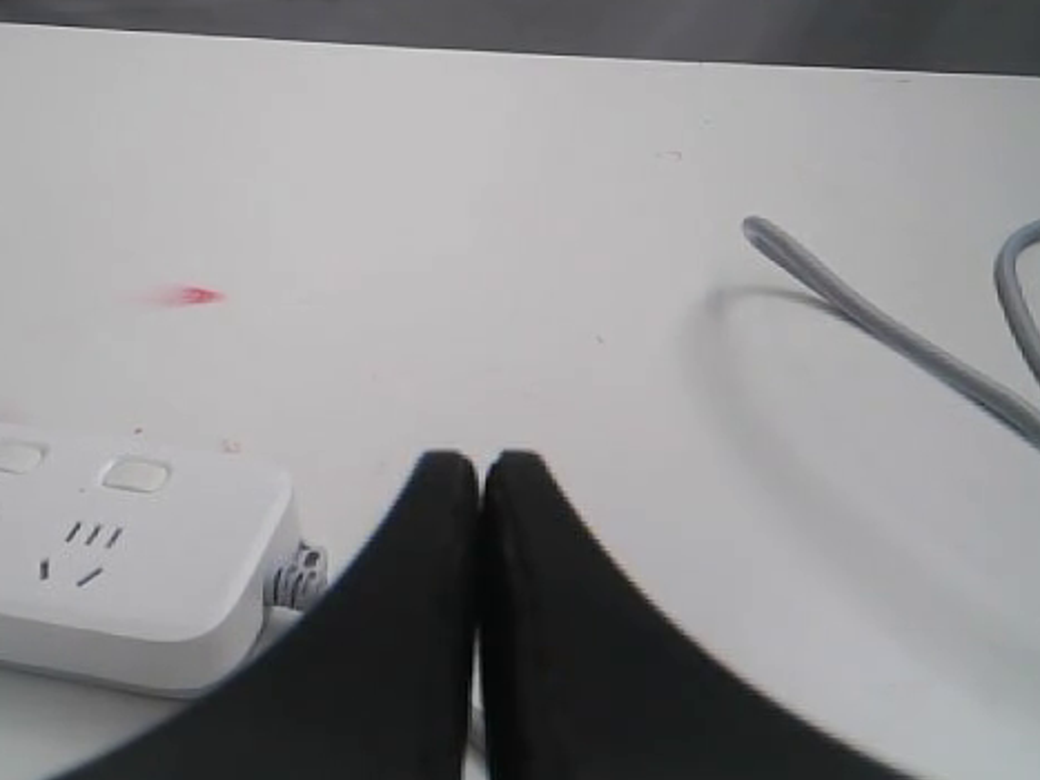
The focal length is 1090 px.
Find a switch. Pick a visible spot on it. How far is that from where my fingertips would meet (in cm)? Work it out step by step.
Where the fingertips would meet: at (480, 587), depth: about 12.0 cm
Switch: at (139, 475), depth: about 33.8 cm
Ahead = object depth - fingertip depth = 33.8 - 12.0 = 21.8 cm
Right of the fingertips: about -10.2 cm
Down from the fingertips: about 2.7 cm
Distance = sqrt(ahead^2 + right^2 + down^2) = sqrt(21.8^2 + (-10.2)^2 + 2.7^2) = 24.2 cm
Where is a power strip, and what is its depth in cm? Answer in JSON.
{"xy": [103, 560], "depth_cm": 31.0}
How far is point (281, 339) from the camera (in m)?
0.45
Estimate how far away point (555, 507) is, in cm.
10.0
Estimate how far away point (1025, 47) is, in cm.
118.7
